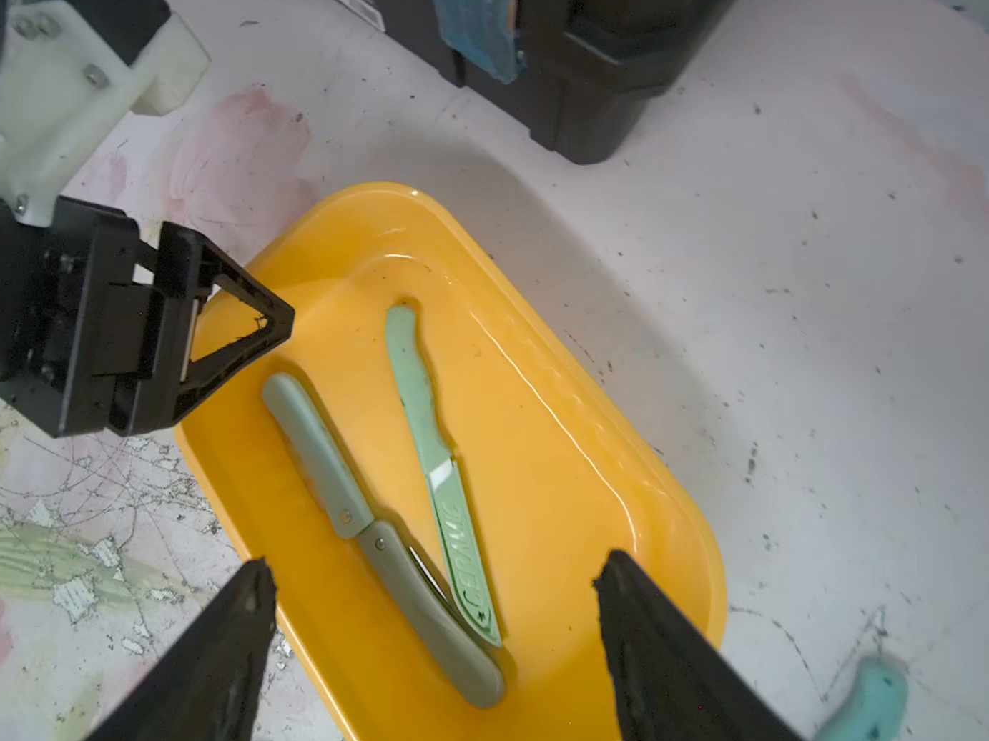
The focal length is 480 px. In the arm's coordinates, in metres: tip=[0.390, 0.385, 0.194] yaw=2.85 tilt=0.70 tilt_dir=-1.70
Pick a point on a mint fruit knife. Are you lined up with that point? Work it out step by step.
Mint fruit knife: pixel (403, 353)
Spot straight below the gripper: (471, 488)
Gap right in the picture ≈ -0.036 m
Gap up in the picture ≈ 0.068 m
Picture right, in the arm's axes = (cos(yaw), sin(yaw)) = (cos(2.85), sin(2.85)) = (-0.958, 0.287)
Picture up, in the arm's axes = (-sin(yaw), cos(yaw)) = (-0.287, -0.958)
Move = gap right · picture right + gap up · picture up = -0.036 · (-0.958, 0.287) + 0.068 · (-0.287, -0.958) = (0.015, -0.075) m
New position = tip + move = (0.390, 0.385) + (0.015, -0.075) = (0.405, 0.310) m
Length of the move = √(0.015² + (-0.075)²) = 0.076 m
Lined up (within 0.02 m)? 0.076 ≥ 0.02, so no
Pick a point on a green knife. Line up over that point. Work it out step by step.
Green knife: pixel (465, 663)
Spot straight below the gripper: (471, 488)
Gap right in the picture ≈ -0.003 m
Gap up in the picture ≈ -0.076 m
Picture right, in the arm's axes = (cos(yaw), sin(yaw)) = (cos(2.85), sin(2.85)) = (-0.958, 0.287)
Picture up, in the arm's axes = (-sin(yaw), cos(yaw)) = (-0.287, -0.958)
Move = gap right · picture right + gap up · picture up = -0.003 · (-0.958, 0.287) + (-0.076) · (-0.287, -0.958) = (0.025, 0.072) m
New position = tip + move = (0.390, 0.385) + (0.025, 0.072) = (0.415, 0.457) m
Length of the move = √(0.025² + 0.072²) = 0.076 m
Lined up already (within 0.02 m)? 0.076 ≥ 0.02, so no
